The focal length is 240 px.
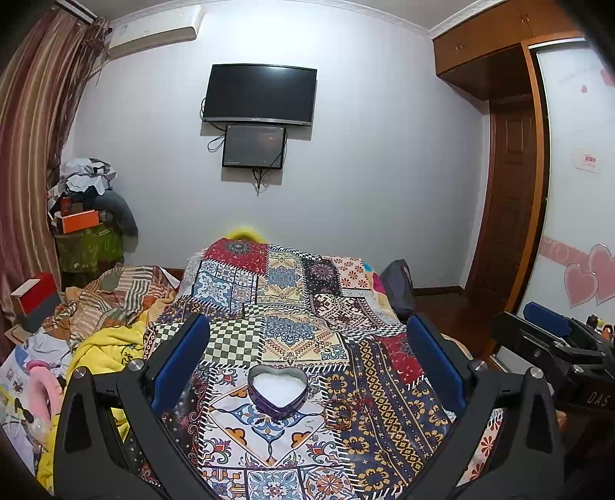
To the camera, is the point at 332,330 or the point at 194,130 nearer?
the point at 332,330

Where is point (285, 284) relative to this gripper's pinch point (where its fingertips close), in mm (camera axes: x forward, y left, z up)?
(705, 84, -96)

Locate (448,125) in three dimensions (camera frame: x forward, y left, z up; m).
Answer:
(1.583, -1.211, 1.063)

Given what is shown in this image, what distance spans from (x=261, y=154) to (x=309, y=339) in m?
1.257

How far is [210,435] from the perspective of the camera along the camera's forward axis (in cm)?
23.3

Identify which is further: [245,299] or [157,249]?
[157,249]

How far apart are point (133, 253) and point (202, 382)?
168.5cm

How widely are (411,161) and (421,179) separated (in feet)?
0.562

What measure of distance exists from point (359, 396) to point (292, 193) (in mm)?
1393

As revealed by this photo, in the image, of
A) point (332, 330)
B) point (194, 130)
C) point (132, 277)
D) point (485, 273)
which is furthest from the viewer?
point (485, 273)

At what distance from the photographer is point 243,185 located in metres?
1.512

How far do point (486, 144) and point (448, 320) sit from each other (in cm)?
171.6

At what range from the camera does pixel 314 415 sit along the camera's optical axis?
11.98 inches

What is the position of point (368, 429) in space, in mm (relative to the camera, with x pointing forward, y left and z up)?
(281, -93, -284)

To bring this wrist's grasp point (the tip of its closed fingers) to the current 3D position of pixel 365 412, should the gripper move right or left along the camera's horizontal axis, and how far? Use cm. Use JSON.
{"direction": "right", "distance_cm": 9.5}

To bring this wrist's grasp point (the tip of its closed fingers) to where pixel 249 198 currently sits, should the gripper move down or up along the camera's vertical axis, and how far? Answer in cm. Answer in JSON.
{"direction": "up", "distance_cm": 36.9}

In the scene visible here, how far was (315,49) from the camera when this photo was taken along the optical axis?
1.274 metres

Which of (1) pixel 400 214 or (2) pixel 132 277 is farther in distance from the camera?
(1) pixel 400 214

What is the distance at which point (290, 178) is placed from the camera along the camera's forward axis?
154.8 centimetres

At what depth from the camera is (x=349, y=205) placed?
5.467 ft

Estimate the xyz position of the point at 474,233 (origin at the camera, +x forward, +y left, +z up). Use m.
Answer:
(1.905, -1.619, 0.139)

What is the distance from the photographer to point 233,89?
123.9cm

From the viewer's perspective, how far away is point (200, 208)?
1507 mm

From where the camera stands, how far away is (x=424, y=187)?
5.615 feet

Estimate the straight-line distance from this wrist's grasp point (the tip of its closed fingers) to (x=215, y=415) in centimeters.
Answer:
29.2

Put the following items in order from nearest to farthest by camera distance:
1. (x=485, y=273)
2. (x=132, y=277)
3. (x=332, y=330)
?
(x=332, y=330) < (x=132, y=277) < (x=485, y=273)

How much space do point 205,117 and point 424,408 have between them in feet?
5.634
